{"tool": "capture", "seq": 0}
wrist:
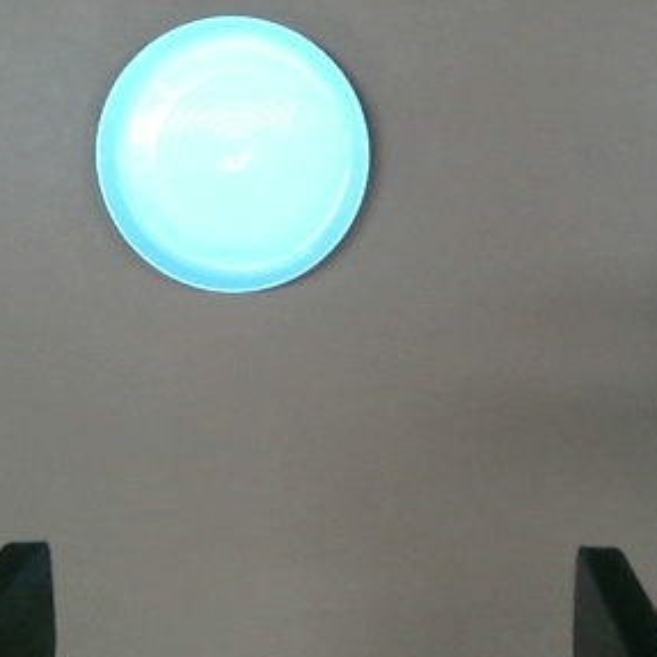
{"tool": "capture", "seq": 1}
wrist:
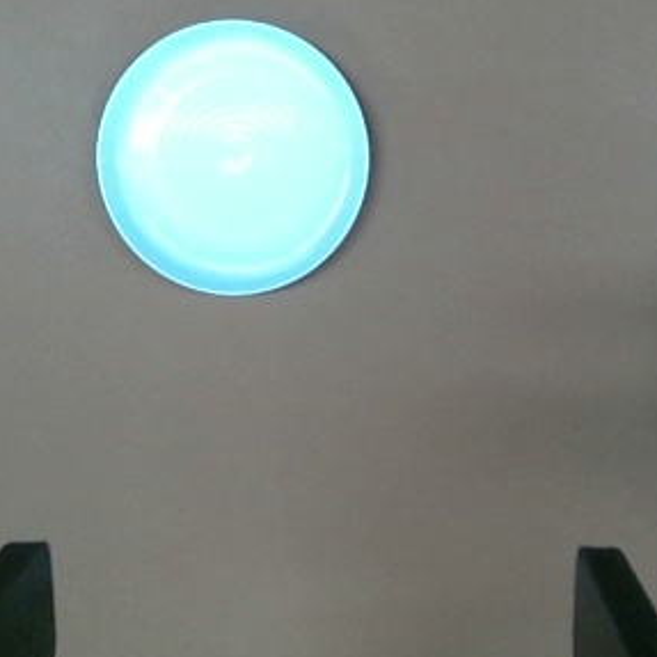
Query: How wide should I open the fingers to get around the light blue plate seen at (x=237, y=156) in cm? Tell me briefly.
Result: I'd estimate 18.9 cm.
